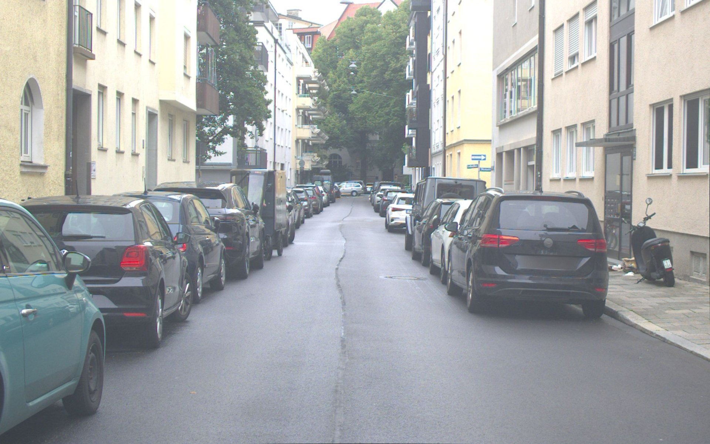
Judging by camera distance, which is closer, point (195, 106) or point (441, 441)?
point (441, 441)

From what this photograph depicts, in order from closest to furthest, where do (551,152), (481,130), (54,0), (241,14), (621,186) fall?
1. (54,0)
2. (621,186)
3. (551,152)
4. (241,14)
5. (481,130)

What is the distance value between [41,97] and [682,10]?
12.1 metres

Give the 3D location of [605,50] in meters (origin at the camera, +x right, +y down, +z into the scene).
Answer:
(5.94, -3.89, 29.76)

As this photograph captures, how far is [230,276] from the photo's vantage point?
1904cm

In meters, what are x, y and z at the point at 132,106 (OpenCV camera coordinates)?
(-5.85, -2.93, 33.68)

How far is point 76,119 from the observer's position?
26.5 meters

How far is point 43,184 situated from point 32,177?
3.12 feet

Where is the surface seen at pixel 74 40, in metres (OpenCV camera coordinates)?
(-5.77, -3.66, 26.32)

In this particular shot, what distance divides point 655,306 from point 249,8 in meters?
38.0

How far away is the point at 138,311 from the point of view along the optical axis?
11.6 metres

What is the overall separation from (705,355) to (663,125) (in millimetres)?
11580

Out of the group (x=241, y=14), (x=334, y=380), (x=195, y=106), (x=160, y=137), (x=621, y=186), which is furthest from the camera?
(x=241, y=14)

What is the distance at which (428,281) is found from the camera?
880 inches

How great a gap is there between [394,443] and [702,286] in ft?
43.5

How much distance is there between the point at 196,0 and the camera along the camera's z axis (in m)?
42.3

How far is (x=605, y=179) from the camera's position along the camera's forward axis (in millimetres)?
29095

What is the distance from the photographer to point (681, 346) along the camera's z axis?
1361 centimetres

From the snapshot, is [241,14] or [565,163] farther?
[241,14]

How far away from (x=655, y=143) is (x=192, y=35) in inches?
819

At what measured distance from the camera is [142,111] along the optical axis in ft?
114

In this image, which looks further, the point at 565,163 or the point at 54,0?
the point at 565,163

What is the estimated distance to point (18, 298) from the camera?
22.5 feet
